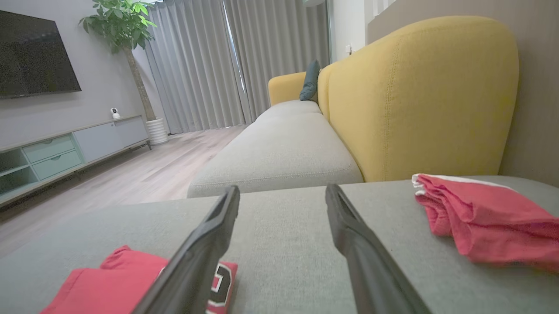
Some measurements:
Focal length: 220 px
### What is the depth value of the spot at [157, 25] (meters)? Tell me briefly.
The depth of the spot at [157, 25] is 3.47 m.

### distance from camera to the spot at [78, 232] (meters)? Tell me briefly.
The spot at [78, 232] lies at roughly 0.42 m from the camera.

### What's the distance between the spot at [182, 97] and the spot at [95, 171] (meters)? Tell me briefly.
distance from the spot at [182, 97] to the spot at [95, 171] is roughly 2.05 m

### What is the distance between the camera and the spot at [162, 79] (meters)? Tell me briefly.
The depth of the spot at [162, 79] is 3.79 m.

